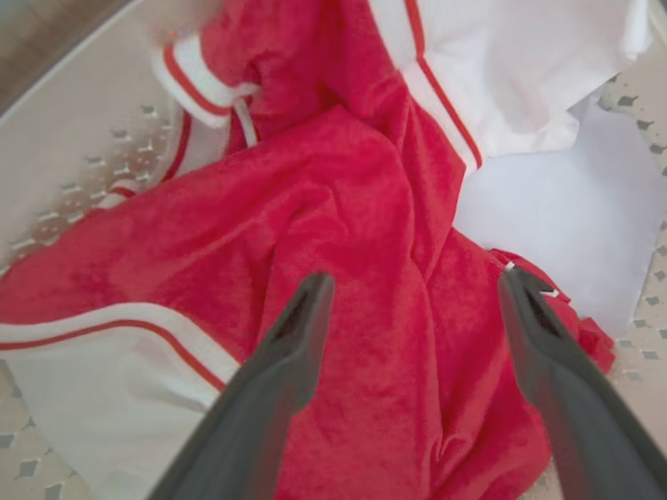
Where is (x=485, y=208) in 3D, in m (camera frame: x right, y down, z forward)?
(0.071, -0.020, 0.185)

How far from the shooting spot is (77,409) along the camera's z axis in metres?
0.19

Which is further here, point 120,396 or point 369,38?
point 120,396

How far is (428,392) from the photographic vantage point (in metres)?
0.16

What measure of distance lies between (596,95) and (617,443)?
0.15 metres

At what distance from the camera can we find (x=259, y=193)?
0.17 meters

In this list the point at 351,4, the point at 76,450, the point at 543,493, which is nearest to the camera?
the point at 351,4

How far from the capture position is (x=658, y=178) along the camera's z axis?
155 mm

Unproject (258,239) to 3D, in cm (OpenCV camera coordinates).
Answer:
(-2.9, -0.4, 17.2)

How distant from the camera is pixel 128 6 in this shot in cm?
12.4

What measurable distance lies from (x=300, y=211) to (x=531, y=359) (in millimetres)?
109

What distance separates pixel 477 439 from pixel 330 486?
0.07 m

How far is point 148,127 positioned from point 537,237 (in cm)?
17.3

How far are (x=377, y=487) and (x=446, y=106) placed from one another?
15.9cm

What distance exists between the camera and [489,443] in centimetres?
16.4

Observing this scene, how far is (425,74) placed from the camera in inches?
6.10

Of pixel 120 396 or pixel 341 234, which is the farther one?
pixel 120 396

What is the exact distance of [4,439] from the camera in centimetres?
17.2

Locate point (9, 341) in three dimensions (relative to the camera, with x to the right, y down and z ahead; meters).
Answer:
(-0.125, 0.036, 0.180)

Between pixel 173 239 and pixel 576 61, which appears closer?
pixel 576 61

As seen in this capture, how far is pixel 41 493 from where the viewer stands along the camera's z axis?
0.560 ft

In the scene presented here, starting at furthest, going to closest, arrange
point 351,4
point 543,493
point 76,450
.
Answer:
point 76,450 > point 543,493 > point 351,4

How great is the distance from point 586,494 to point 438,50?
14.8 cm
